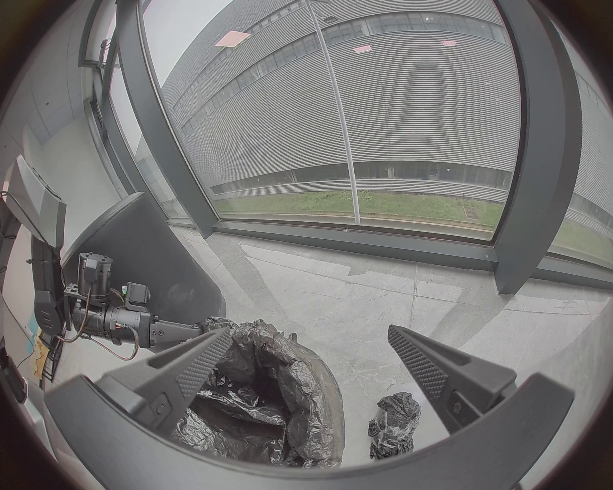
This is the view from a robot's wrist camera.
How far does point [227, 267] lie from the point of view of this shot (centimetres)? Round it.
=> I'd estimate 71 cm.
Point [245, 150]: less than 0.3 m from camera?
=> Nope.
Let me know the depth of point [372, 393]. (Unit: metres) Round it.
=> The depth is 0.25 m.
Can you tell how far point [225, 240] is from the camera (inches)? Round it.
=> Approximately 35 in.
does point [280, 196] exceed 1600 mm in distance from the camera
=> Nope.
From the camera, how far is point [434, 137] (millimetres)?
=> 287 mm, roughly.
